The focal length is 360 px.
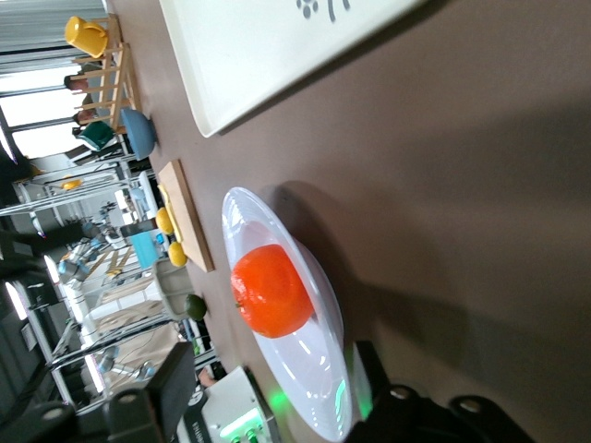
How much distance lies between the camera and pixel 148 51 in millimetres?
649

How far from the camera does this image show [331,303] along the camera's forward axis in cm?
24.5

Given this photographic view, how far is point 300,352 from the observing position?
1.117 feet

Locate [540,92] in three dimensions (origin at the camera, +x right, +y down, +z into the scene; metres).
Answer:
(0.072, -0.039, 0.105)

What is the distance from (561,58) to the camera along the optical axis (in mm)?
98

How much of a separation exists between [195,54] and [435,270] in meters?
0.340

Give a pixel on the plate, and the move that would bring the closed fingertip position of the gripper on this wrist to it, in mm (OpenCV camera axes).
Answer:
(309, 365), offset (22, 69, 158)

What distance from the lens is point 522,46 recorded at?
0.347 ft

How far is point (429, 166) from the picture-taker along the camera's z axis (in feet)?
0.498

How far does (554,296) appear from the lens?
12.1 cm

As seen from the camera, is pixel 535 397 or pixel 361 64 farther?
pixel 361 64

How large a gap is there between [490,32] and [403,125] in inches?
1.99

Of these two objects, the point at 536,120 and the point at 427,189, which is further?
the point at 427,189

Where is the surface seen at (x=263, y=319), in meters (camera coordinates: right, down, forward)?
(-0.026, 0.074, 0.273)

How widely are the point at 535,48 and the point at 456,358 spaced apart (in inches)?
5.39

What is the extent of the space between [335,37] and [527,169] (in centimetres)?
11.0

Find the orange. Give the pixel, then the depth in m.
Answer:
[271,290], 0.267 m

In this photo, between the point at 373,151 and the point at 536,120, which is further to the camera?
the point at 373,151

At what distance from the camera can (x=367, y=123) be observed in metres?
0.178
